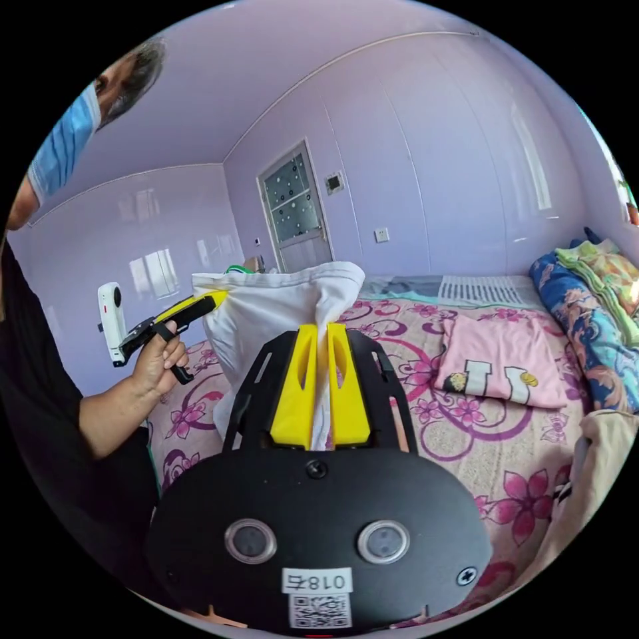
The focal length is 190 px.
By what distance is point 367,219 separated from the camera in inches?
52.88

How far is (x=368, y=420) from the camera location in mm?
64

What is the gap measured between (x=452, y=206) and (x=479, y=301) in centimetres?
73.4

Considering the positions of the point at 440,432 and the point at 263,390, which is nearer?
the point at 263,390

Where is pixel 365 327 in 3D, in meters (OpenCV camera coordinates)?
(0.157, 0.003, 0.668)

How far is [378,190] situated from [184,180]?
9.007 ft

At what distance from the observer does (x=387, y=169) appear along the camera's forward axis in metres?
1.044

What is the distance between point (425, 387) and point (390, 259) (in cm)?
125.5

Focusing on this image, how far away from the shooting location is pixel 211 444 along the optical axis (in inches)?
12.38

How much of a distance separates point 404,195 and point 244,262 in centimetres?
238.9

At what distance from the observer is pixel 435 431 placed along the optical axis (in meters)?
0.257

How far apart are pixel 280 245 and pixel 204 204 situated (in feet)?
4.894

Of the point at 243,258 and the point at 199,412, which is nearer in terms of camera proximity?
the point at 199,412

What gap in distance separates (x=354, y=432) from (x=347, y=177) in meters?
1.748

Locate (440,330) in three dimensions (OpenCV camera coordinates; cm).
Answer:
(38.4, 1.3, 53.5)

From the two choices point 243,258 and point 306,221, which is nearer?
point 306,221

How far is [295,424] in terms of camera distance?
6.3cm

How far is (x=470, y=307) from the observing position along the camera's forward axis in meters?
0.625

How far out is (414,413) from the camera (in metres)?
0.309

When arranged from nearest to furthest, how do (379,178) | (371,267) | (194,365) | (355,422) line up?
(355,422)
(194,365)
(379,178)
(371,267)

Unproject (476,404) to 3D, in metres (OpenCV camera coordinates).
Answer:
(0.296, 0.148, 0.267)

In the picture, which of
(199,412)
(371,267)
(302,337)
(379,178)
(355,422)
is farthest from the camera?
(371,267)

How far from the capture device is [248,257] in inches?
101.84
